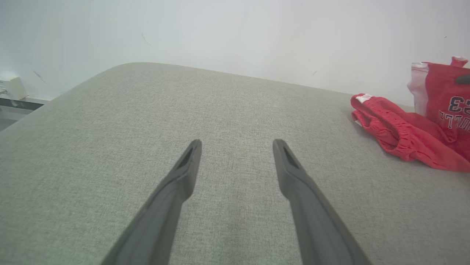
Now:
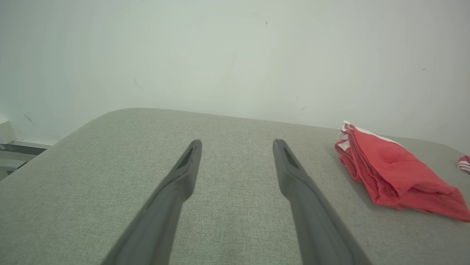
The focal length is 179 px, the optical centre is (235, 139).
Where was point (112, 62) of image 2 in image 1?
[119, 14]
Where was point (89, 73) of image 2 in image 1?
[96, 26]
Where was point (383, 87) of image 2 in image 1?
[401, 53]
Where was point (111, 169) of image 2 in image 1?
[125, 109]
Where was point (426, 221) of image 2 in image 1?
[430, 173]
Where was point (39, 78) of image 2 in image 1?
[46, 31]
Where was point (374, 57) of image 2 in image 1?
[397, 18]
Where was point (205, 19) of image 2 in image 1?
out of view
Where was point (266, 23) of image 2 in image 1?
out of view
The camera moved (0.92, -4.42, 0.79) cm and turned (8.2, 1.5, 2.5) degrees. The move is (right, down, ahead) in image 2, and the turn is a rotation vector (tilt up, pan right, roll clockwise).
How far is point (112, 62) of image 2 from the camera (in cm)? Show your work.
Match in image 1: (119, 14)
Lens distortion: too large to triangulate
Depth ≈ 56.3 cm
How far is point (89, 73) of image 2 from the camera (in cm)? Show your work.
Match in image 1: (96, 26)
Lens distortion: too large to triangulate
Depth ≈ 57.8 cm
